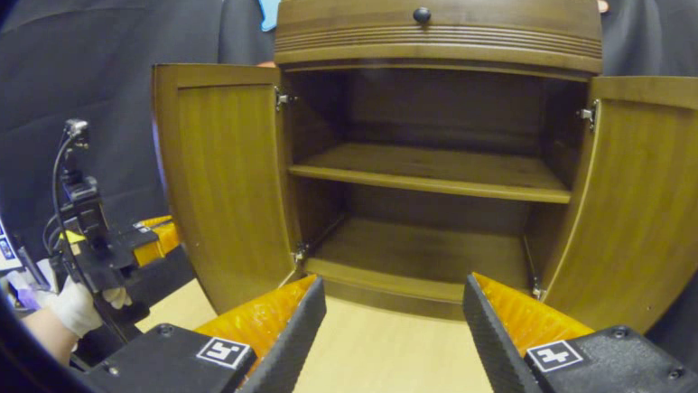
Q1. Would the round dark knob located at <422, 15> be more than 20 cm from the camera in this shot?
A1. yes

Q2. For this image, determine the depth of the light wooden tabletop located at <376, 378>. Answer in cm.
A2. 46.2

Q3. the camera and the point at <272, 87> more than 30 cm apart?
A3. yes

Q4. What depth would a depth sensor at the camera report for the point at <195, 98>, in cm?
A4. 34.6

